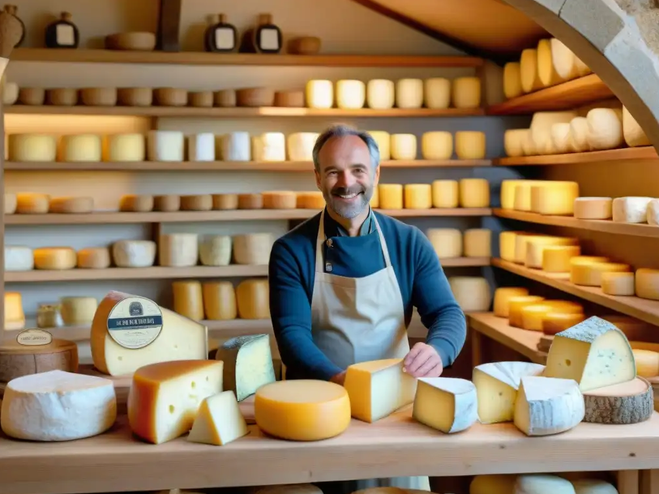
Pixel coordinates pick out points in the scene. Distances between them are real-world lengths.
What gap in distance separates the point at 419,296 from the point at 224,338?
2342mm

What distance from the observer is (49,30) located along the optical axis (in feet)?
14.5

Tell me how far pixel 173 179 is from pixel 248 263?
71 cm

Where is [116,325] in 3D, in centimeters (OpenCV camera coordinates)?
(-53, 20, 199)

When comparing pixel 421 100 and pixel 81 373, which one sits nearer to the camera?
pixel 81 373

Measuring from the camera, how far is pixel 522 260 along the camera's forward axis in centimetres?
431

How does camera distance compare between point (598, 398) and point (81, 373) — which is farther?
point (81, 373)

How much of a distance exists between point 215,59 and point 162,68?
37cm

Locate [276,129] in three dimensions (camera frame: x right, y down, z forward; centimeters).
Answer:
(-32, -71, 481)

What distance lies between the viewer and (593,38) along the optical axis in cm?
232

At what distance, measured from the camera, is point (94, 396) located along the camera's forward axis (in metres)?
1.58

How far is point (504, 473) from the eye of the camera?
157 centimetres

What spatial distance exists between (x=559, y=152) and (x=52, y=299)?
2946 millimetres

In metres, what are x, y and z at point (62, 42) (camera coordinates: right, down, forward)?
(-1.49, -1.14, 4.44)

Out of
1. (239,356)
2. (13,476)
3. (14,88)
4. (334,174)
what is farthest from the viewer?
(14,88)

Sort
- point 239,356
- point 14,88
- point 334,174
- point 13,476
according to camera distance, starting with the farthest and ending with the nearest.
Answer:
point 14,88 > point 334,174 > point 239,356 > point 13,476

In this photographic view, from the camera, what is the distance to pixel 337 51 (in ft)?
16.0

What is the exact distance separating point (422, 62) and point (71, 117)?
2.09m

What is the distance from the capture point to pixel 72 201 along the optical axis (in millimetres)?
4362

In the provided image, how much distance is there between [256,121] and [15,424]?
344cm

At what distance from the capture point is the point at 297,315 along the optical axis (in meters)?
2.29

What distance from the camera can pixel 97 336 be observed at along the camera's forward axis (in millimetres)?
2016
